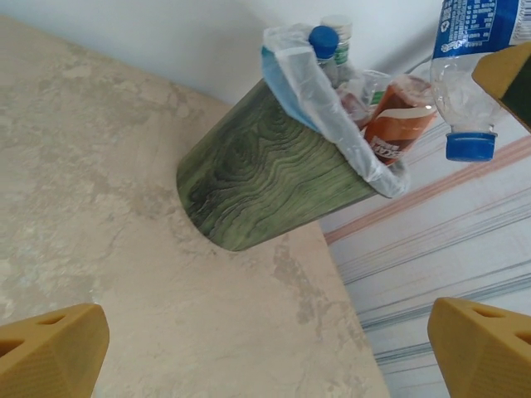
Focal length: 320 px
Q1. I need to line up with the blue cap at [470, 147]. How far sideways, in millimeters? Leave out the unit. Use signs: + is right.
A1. 146

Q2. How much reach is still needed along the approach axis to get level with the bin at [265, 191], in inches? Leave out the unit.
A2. 11.3

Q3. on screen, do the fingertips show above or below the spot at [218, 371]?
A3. above

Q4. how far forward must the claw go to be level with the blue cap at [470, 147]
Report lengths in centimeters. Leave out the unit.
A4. 15.1

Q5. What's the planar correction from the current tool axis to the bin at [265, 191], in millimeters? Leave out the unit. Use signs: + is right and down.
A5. 2, 94

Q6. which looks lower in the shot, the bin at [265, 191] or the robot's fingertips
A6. the robot's fingertips

